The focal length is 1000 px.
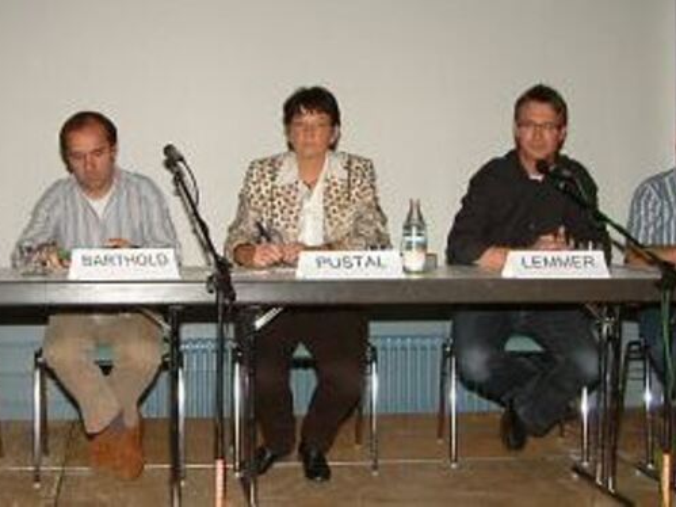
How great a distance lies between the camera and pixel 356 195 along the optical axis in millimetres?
3628

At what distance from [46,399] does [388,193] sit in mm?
1715

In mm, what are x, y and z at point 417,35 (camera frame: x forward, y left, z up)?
(4385, -350, 954)

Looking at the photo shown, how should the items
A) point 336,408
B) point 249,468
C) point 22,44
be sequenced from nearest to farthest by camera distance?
1. point 249,468
2. point 336,408
3. point 22,44

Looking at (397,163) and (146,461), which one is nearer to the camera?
(146,461)

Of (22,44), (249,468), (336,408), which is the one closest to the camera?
(249,468)

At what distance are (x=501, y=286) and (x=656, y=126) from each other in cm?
216

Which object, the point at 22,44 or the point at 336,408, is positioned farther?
the point at 22,44

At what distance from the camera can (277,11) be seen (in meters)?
4.32

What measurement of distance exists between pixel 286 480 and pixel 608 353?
1171mm

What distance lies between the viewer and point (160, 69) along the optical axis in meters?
4.26

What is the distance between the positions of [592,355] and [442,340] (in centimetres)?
113

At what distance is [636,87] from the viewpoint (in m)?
4.52

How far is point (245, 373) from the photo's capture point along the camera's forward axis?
2.87 metres

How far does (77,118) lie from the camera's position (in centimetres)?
342

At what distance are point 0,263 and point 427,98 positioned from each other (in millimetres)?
1987

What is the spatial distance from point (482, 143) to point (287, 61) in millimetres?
935

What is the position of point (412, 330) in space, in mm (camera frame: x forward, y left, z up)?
(4521, -337, -346)

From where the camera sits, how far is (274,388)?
133 inches

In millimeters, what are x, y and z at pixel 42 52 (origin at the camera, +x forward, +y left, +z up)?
(4202, 1252, 853)

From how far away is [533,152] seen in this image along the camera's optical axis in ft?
11.8

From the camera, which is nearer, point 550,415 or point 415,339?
point 550,415

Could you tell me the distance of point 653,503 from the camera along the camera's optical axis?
10.5 feet
